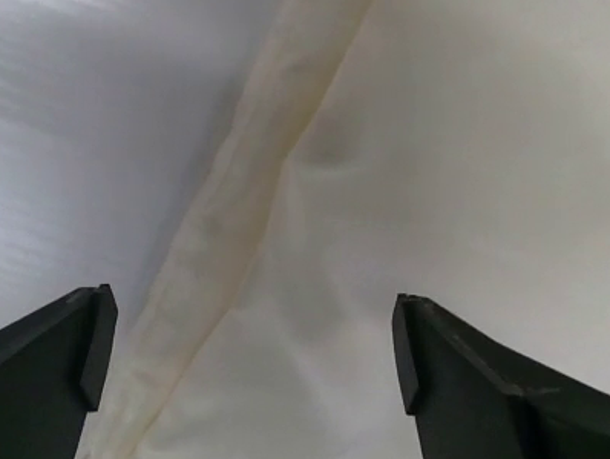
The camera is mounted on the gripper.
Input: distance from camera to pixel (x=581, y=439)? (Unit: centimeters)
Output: Estimated at 6.5 cm.
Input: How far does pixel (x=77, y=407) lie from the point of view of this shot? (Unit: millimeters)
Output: 133 mm from the camera.
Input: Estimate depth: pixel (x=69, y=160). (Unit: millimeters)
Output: It's roughly 173 mm from the lens.
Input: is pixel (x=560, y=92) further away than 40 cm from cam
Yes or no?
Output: No.
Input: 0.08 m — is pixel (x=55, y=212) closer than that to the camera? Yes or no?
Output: No.
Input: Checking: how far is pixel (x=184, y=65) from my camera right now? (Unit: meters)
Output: The camera is 0.168 m from pixel (x=184, y=65).
